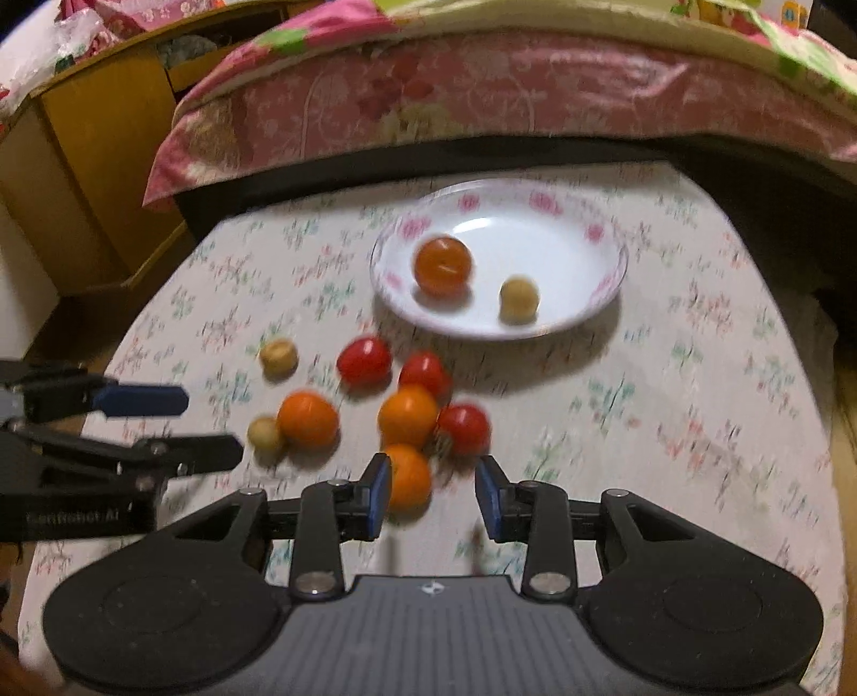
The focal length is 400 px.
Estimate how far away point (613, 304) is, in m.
0.26
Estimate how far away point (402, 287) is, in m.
0.28
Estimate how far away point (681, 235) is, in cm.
29.3
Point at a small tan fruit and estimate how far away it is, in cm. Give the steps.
Location: (518, 299)
Edges: (499, 300), (539, 301)
Span in pixels = √((539 - 499)² + (301 - 300)²) = 40 px
Physical span ≈ 2.6 cm
Distance = focal length × physical span / span in pixels = 400 × 2.6 / 40 = 26.0 cm
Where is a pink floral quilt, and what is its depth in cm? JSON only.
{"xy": [482, 91], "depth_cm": 31.9}
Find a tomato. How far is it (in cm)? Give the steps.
Location: (443, 266)
Edges: (442, 236), (442, 301)
Span in pixels = 301 - 236 = 65 px
Physical span ≈ 4.5 cm
Distance = focal length × physical span / span in pixels = 400 × 4.5 / 65 = 27.7 cm
